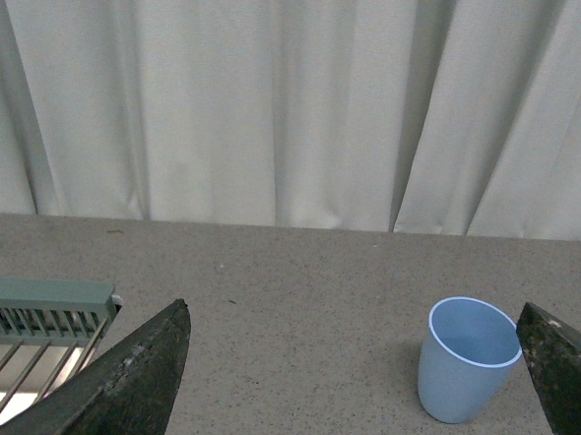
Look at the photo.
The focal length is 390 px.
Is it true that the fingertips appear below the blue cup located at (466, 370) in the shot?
No.

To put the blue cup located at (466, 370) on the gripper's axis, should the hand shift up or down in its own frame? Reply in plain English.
To aim directly at the blue cup located at (466, 370), the end effector must shift, in its own frame, down.

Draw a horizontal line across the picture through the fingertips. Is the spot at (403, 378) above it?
No.

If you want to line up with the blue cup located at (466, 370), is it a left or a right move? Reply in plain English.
With the gripper as reference, the blue cup located at (466, 370) sits to the right.

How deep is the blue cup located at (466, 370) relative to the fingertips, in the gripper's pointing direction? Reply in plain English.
Along the gripper's pointing direction, the blue cup located at (466, 370) lies ahead of the fingertips by 147 millimetres.

